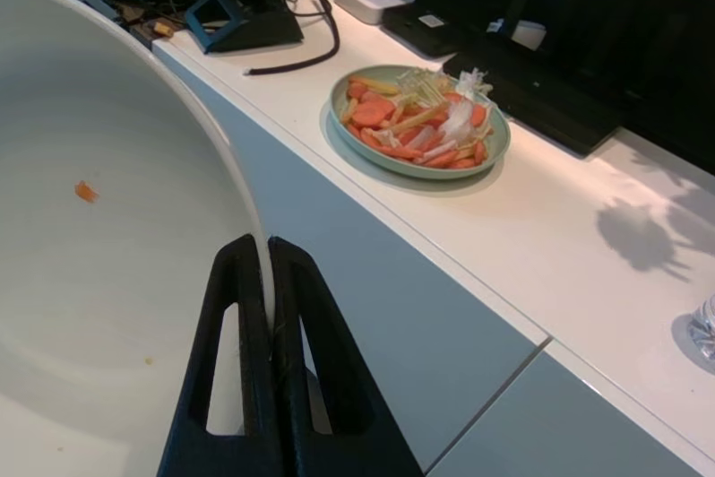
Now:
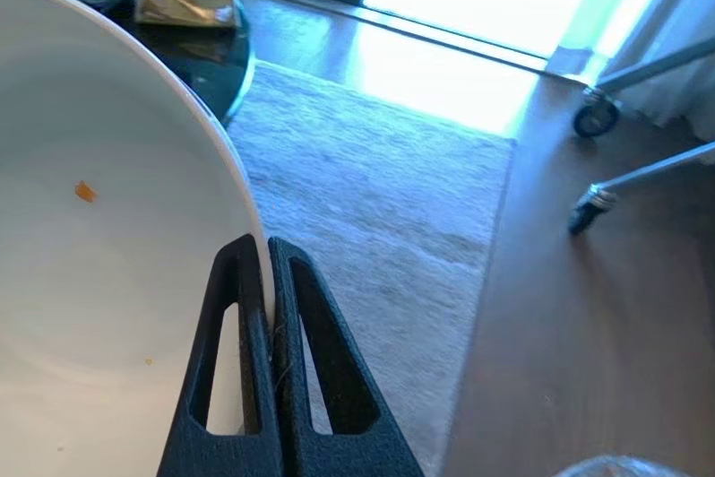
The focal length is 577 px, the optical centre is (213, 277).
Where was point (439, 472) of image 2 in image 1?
hidden
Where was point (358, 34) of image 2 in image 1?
out of view
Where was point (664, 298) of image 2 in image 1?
hidden
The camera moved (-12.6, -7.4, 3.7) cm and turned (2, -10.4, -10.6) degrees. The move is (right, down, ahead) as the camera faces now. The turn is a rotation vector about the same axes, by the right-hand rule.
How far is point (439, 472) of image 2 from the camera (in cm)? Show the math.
Same point in image 1: hidden, so can't triangulate
Estimated depth ≈ 83.7 cm
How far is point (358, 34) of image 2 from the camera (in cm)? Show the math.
Same point in image 1: out of view, so can't triangulate
Estimated depth ≈ 171.7 cm
